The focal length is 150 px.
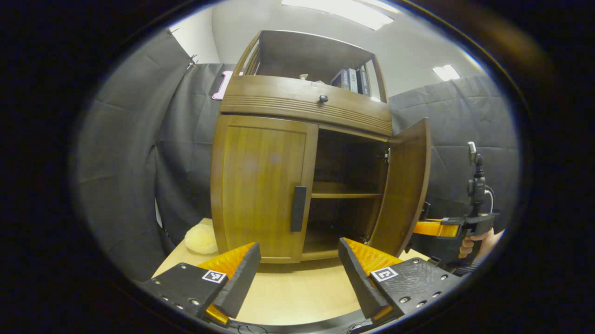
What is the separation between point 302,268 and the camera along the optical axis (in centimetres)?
52.0

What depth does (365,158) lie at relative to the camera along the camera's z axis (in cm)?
61.7

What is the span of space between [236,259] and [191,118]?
102.6 centimetres

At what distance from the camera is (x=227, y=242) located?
39.4 centimetres

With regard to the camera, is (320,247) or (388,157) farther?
(320,247)

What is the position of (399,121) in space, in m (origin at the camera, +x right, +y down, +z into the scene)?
(0.883, -0.466, 0.988)

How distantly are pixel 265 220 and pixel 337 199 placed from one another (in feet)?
1.88

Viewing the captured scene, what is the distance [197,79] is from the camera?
0.74m

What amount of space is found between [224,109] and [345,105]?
369 mm

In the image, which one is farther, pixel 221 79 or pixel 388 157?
pixel 221 79

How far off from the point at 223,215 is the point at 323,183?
447mm

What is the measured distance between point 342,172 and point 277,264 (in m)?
0.66

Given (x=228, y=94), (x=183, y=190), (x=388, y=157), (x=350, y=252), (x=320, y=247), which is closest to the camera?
(x=350, y=252)

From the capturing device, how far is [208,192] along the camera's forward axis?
0.81 m

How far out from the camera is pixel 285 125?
1.280 ft

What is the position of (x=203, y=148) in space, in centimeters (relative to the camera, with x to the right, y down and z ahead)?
(-58.4, -14.9, 79.3)

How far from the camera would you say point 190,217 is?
2.528 feet

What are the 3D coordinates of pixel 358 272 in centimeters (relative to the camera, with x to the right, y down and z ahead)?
(4.6, 8.7, 7.7)

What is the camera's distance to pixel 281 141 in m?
0.39

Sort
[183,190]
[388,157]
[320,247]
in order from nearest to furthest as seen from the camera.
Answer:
[388,157], [320,247], [183,190]

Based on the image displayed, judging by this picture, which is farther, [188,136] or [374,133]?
[188,136]

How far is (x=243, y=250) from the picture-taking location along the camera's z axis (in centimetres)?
12.1

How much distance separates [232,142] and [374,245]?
0.62 meters
